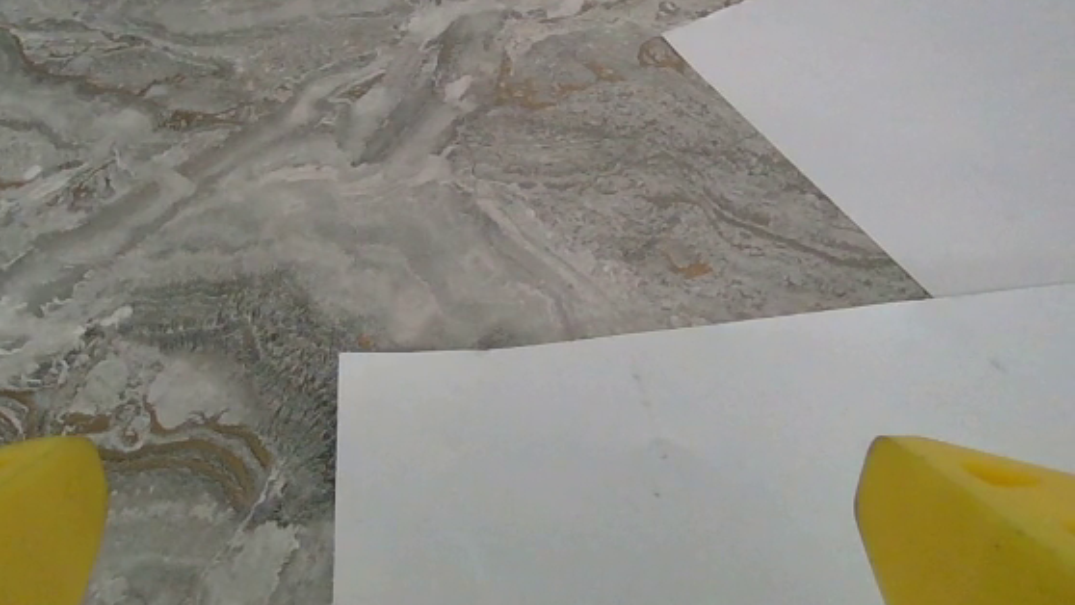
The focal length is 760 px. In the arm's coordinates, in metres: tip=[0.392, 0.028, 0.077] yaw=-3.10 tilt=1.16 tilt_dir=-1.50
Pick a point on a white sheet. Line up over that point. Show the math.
White sheet: pixel (906, 70)
Going straight down, the gripper lands at: (502, 599)
Error right in the image ≈ 0.119 m
Error up in the image ≈ 0.132 m
Image right, in the arm's axes = (cos(yaw), sin(yaw)) = (cos(-3.10), sin(-3.10)) = (-0.999, -0.042)
Image up, in the arm's axes = (-sin(yaw), cos(yaw)) = (0.042, -0.999)
Move = error right × image right + error up × image up = 0.119 × (-0.999, -0.042) + 0.132 × (0.042, -0.999) = (-0.113, -0.137) m
Goal = tip + move = (0.392, 0.028) + (-0.113, -0.137) = (0.279, -0.109) m
Length of the move = √((-0.113)² + (-0.137)²) = 0.178 m
Lined up already (within 0.02 m)? 0.178 ≥ 0.02, so no
